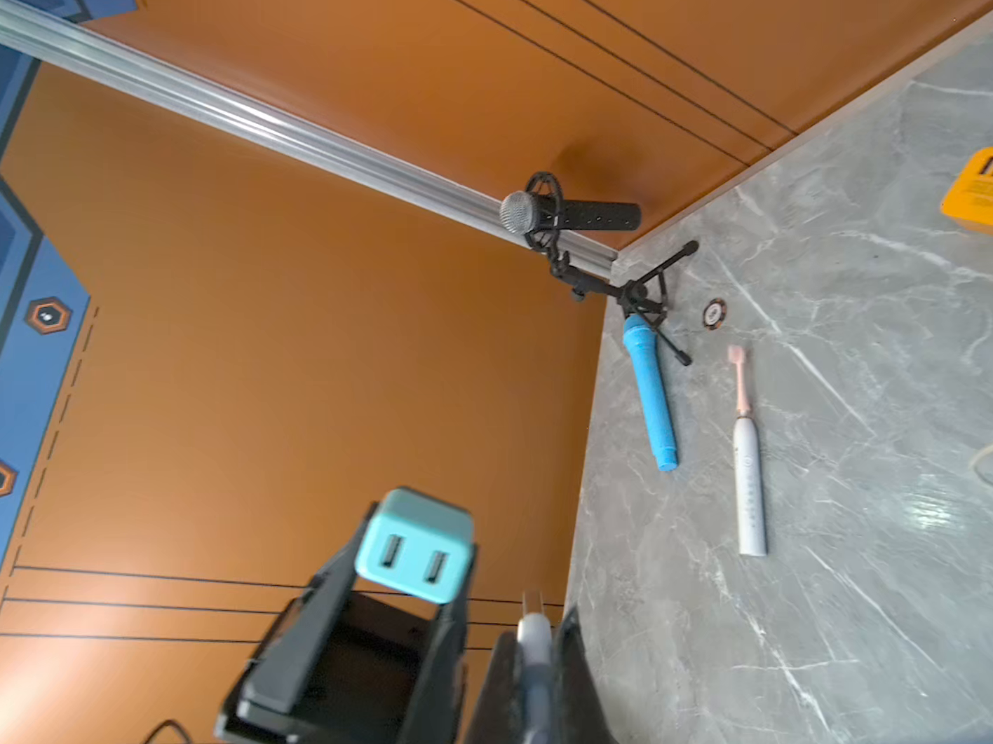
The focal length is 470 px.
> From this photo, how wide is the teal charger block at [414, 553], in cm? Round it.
4 centimetres
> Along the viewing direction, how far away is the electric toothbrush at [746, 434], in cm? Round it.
51 centimetres
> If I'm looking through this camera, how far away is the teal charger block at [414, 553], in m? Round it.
0.18 metres
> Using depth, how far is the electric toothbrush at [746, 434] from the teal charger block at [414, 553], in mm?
429 millimetres
